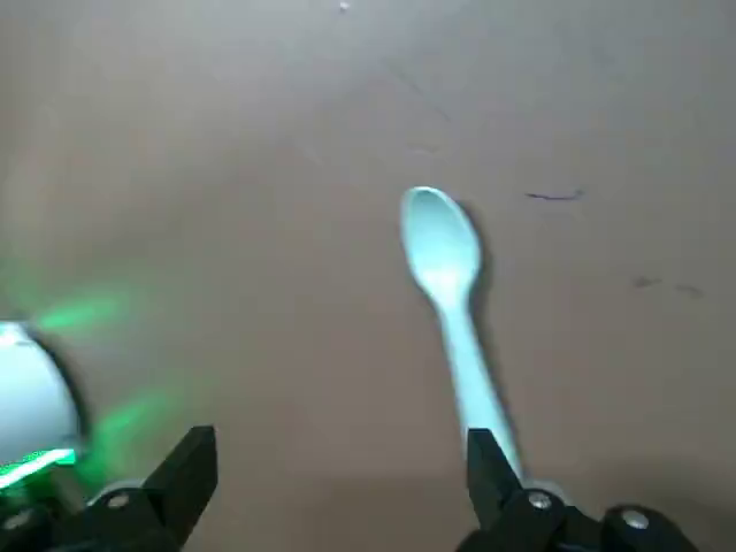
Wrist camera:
How far in front of the tool tip does the pale spoon at pixel column 447, row 288 sit along the tool axis, ignoring sideways offset?
I'd say 57 mm.
pointing line of jaws within 29 mm of the pale spoon at pixel column 447, row 288
no
